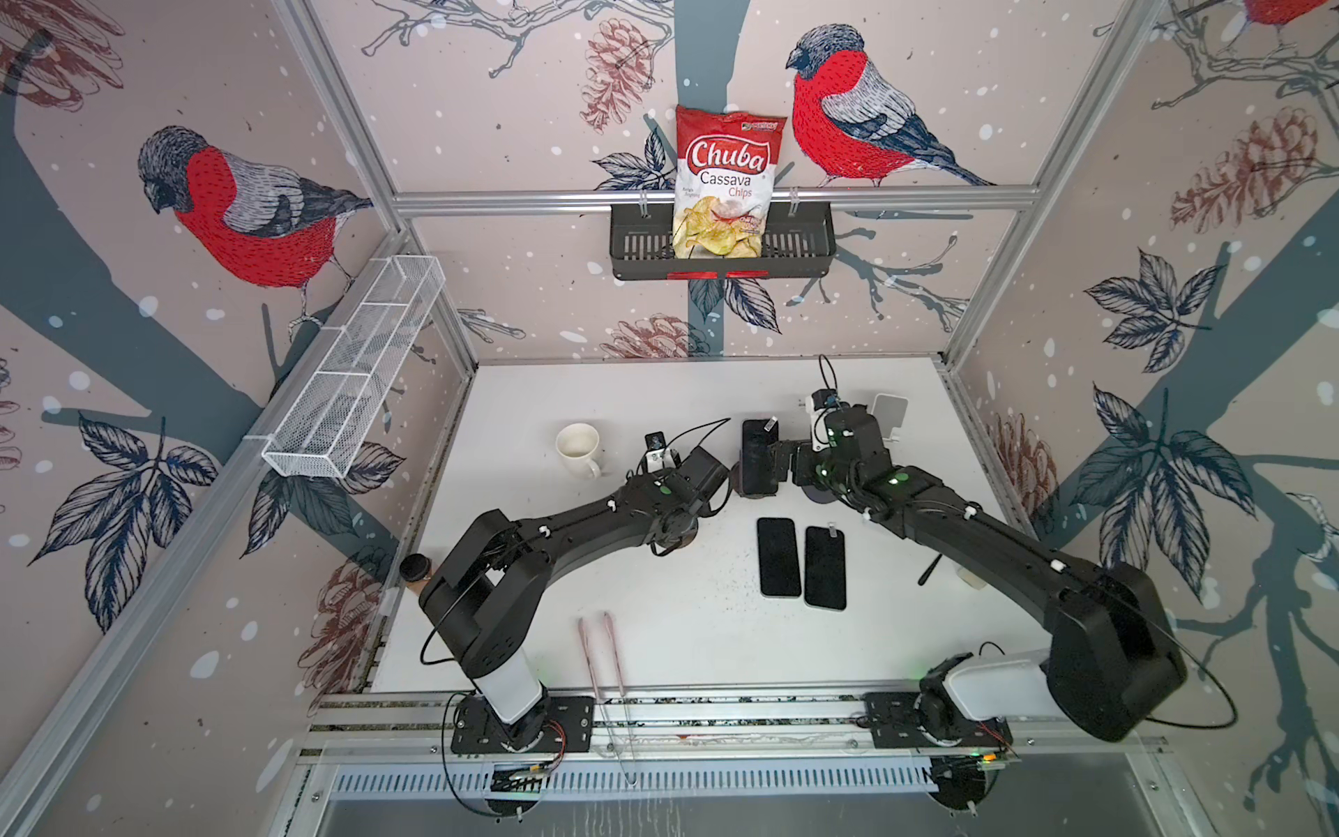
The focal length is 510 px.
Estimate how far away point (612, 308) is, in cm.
117.3
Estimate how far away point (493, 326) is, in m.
1.204
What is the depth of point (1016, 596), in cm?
49.1
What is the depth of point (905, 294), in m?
1.152
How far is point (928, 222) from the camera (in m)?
1.010
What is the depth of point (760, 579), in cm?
88.6
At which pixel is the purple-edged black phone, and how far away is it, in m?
(755, 431), 0.944 m
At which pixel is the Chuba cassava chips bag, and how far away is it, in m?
(722, 208), 0.875 m
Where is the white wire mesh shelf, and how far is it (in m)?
(392, 295), 0.916 m
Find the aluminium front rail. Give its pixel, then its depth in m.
(338, 725), 0.762 m
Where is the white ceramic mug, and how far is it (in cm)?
(576, 443), 100.4 cm
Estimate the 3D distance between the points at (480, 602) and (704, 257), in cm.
65.2
